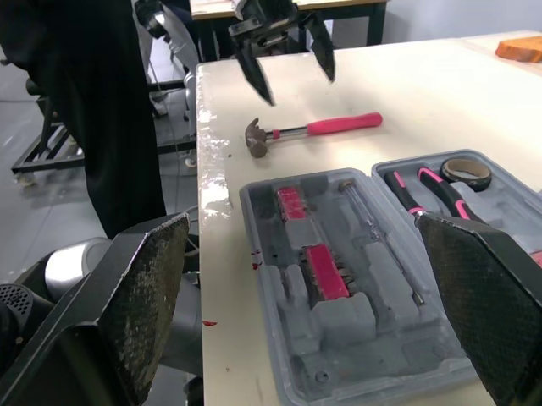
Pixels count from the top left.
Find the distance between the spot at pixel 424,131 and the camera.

~40.1 cm

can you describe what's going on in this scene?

an open grey plastic tool case sits on a pale tabletop, with pink and black tools in it and a pink-handled hammer lying nearby. dark gripper fingers frame the bottom of the view, and another black gripper hangs over the far side of the table. someone in dark trousers is standing on the left.

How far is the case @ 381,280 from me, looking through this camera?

~22.4 cm

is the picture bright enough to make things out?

yes, it's well lit

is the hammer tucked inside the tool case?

no, it's lying on the tabletop.

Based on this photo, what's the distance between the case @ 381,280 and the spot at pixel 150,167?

~82.9 cm

